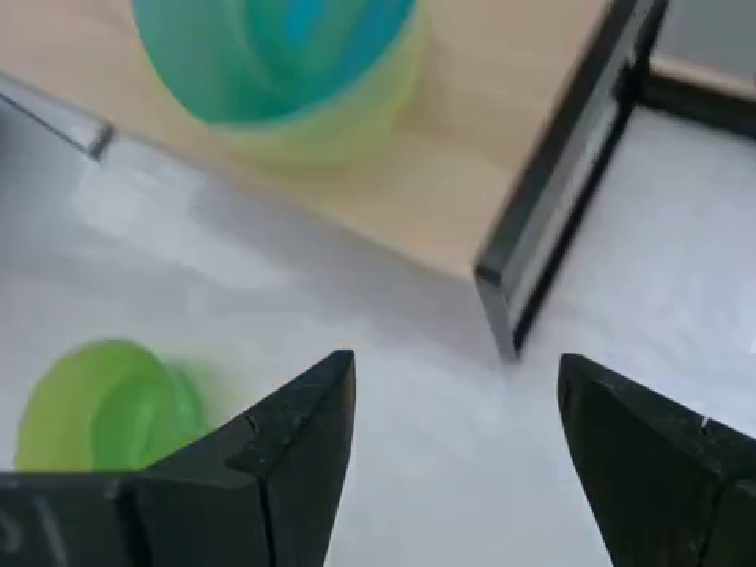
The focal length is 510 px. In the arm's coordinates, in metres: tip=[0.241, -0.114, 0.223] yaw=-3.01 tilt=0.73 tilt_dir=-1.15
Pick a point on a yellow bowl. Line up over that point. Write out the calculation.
Yellow bowl: pixel (352, 117)
Spot straight below the gripper: (514, 431)
Gap right in the image ≈ -0.047 m
Gap up in the image ≈ 0.111 m
Image right, in the arm's axes = (cos(yaw), sin(yaw)) = (cos(-3.01), sin(-3.01)) = (-0.991, -0.131)
Image up, in the arm's axes = (-sin(yaw), cos(yaw)) = (0.131, -0.991)
Move = gap right × image right + gap up × image up = -0.047 × (-0.991, -0.131) + 0.111 × (0.131, -0.991) = (0.061, -0.104) m
New position = tip + move = (0.241, -0.114) + (0.061, -0.104) = (0.302, -0.218) m
Distance to move = √(0.061² + (-0.104)²) = 0.121 m
Already lined up (within 0.02 m)? 0.121 ≥ 0.02, so no
